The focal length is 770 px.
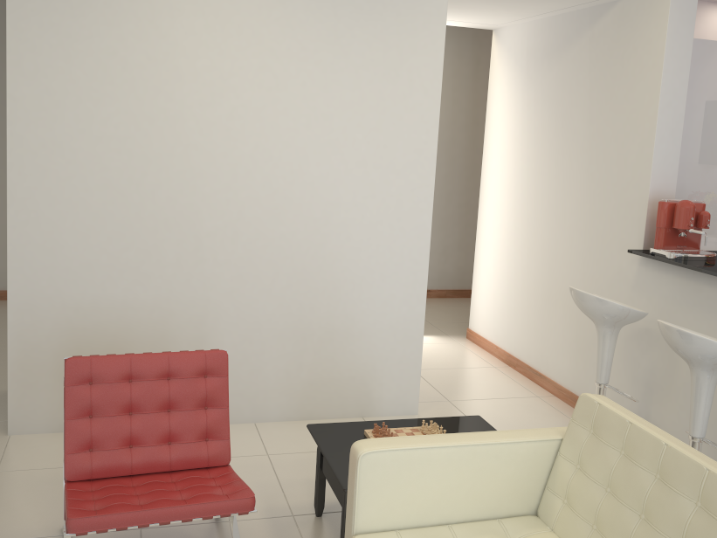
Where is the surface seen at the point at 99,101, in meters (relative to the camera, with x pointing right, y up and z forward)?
(-1.43, 0.92, 4.22)

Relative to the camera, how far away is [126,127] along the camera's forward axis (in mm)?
4285

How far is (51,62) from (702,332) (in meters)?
3.82

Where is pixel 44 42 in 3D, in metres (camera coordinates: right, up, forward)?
(-1.68, 1.21, 4.09)

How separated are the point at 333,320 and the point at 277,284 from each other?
0.43 m

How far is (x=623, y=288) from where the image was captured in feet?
16.2

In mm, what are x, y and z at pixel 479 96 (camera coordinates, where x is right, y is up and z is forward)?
(1347, 1914, 8520)

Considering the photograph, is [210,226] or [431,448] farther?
[210,226]

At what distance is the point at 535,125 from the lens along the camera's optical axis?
5.96m

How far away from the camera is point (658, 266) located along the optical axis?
4.59 meters

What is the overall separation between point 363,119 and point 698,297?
216 centimetres

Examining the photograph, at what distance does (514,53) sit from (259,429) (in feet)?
12.0

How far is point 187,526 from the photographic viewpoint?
3.57 m

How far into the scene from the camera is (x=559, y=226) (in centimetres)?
564

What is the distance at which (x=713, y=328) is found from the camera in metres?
4.18

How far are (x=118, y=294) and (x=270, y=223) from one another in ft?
3.17

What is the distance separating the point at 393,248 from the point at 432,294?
399 cm

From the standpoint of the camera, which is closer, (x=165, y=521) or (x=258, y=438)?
(x=165, y=521)

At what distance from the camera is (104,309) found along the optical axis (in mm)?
4440

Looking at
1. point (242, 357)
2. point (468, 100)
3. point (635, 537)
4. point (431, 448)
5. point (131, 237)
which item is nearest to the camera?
point (635, 537)

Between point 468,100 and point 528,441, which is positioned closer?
point 528,441

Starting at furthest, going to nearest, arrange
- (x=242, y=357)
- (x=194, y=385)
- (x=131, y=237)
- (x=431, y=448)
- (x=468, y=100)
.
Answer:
(x=468, y=100) > (x=242, y=357) > (x=131, y=237) > (x=194, y=385) > (x=431, y=448)

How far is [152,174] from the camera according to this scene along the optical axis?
14.3ft
